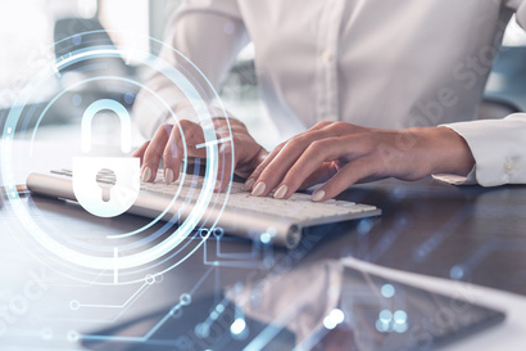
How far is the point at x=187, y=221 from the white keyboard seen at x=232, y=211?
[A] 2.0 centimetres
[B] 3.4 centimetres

B

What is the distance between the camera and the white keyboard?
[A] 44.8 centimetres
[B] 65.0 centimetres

B

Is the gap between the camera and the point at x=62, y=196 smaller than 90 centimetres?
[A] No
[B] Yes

B

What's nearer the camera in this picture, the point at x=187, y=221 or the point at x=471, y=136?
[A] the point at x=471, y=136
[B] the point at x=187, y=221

B

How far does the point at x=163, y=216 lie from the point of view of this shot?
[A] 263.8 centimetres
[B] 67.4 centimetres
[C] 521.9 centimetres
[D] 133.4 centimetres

B

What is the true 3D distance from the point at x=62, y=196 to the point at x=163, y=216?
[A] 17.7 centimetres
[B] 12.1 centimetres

B

